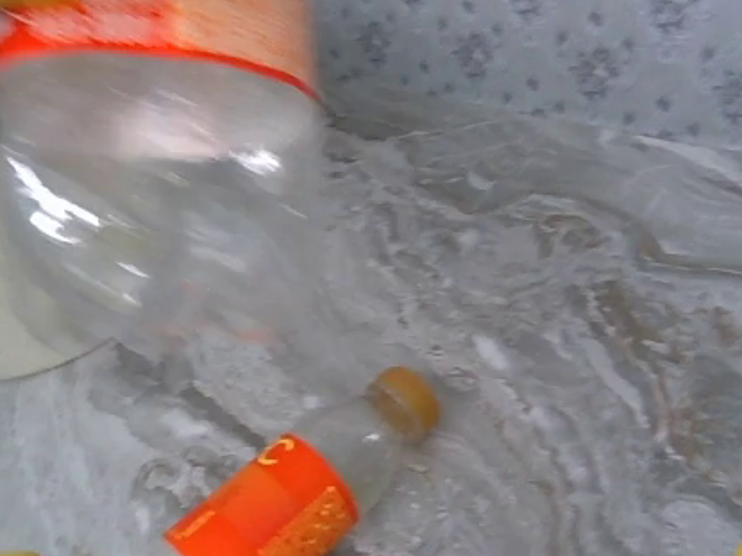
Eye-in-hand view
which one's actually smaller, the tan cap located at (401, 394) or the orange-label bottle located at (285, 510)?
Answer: the tan cap
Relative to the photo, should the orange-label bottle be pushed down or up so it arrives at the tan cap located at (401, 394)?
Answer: up
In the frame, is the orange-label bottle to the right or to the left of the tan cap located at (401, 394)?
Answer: left
